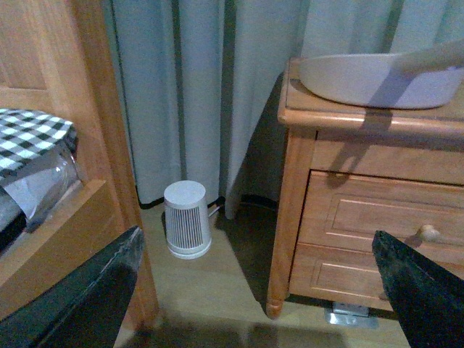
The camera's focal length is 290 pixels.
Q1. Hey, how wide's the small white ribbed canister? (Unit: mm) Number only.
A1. 119

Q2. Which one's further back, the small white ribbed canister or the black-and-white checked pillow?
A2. small white ribbed canister

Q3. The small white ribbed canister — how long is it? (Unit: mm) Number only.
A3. 225

